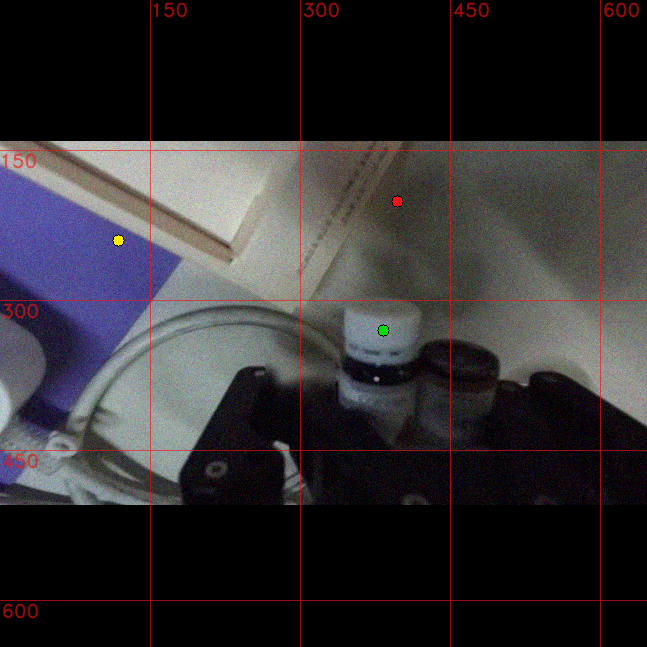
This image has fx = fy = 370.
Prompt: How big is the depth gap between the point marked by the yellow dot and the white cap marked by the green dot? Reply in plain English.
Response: In this image, the point marked by the yellow dot is behind the white cap marked by the green dot by roughly 1.9in.

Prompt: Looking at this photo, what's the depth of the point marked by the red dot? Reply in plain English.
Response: The distance from the camera to the point marked by the red dot is 7.5in.

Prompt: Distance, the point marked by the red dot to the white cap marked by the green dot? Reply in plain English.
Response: The white cap marked by the green dot lies at a distance from the point marked by the red dot of about 4.2in.

